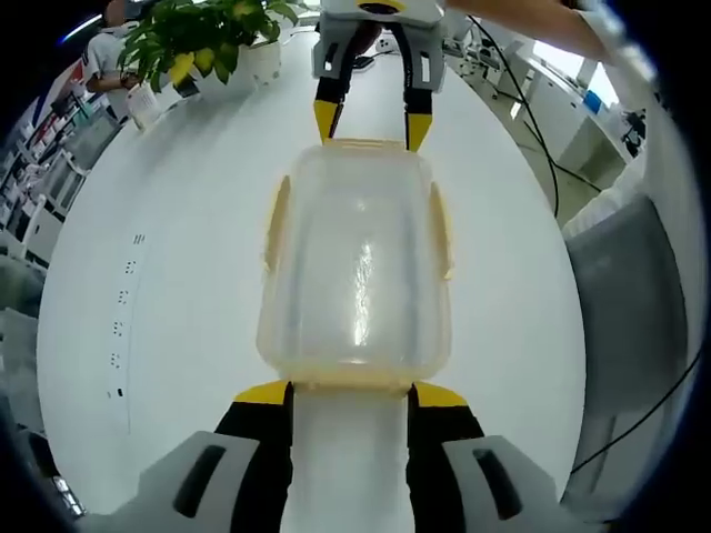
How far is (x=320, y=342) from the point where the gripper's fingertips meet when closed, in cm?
4.3

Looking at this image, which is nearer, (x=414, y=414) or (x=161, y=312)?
(x=414, y=414)

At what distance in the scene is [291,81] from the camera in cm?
36.9

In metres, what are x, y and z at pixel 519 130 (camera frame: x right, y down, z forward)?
(1.729, -1.484, 1.603)

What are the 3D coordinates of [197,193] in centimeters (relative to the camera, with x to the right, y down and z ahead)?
(-20.3, -10.7, 24.8)

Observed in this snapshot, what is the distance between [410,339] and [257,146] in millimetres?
311

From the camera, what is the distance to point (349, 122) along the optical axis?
0.295 m

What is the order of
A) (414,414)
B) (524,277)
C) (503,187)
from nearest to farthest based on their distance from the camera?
1. (414,414)
2. (524,277)
3. (503,187)

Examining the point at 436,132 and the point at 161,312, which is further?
the point at 436,132

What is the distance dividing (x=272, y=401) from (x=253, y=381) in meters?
0.108

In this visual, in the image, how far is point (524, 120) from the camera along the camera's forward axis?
1726mm

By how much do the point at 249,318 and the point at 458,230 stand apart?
22.3 centimetres

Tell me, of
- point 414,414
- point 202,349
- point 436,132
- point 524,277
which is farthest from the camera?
point 436,132

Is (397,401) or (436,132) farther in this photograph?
(436,132)

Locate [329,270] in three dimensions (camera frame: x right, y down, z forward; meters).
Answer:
(-0.017, -0.003, 0.181)

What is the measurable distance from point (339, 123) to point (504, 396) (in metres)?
0.395

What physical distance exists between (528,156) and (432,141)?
2069mm

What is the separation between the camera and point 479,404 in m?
0.164

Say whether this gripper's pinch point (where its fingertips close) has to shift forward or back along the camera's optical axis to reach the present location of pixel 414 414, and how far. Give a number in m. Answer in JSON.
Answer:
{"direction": "back", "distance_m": 0.046}

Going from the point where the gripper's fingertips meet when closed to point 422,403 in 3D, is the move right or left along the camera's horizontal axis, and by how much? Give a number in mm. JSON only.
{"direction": "right", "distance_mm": 32}

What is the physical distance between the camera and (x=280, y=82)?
1.211 ft

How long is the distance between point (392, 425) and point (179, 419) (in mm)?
206

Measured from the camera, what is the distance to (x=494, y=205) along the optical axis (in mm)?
242

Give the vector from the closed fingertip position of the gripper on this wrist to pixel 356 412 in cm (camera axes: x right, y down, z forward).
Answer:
(0.6, 6.0, 4.2)

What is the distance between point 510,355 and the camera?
0.179 meters

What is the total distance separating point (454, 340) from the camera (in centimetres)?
18.7

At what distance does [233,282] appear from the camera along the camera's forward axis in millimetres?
205
